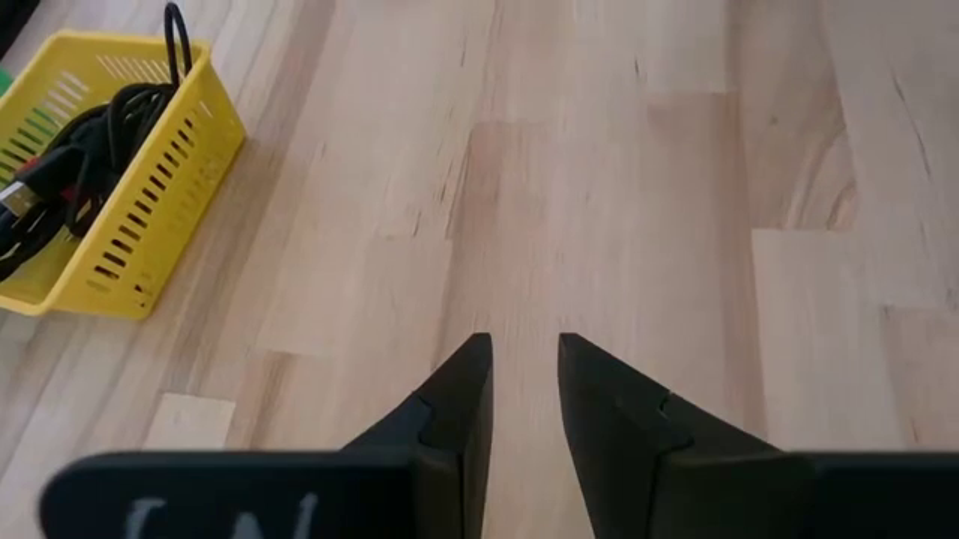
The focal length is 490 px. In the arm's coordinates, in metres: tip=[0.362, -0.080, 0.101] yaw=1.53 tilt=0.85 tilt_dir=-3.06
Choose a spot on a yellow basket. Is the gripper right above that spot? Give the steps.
Yellow basket: pixel (98, 274)
Spot straight below the gripper: (545, 437)
Gap right in the image ≈ -0.195 m
Gap up in the image ≈ 0.067 m
Image right, in the arm's axes = (cos(yaw), sin(yaw)) = (cos(1.53), sin(1.53)) = (0.041, 0.999)
Image up, in the arm's axes = (-sin(yaw), cos(yaw)) = (-0.999, 0.041)
Move = gap right × image right + gap up × image up = -0.195 × (0.041, 0.999) + 0.067 × (-0.999, 0.041) = (-0.075, -0.192) m
Goal = tip + move = (0.362, -0.080) + (-0.075, -0.192) = (0.287, -0.272) m
Length of the move = √((-0.075)² + (-0.192)²) = 0.206 m
Lined up (within 0.02 m)? 0.206 ≥ 0.02, so no
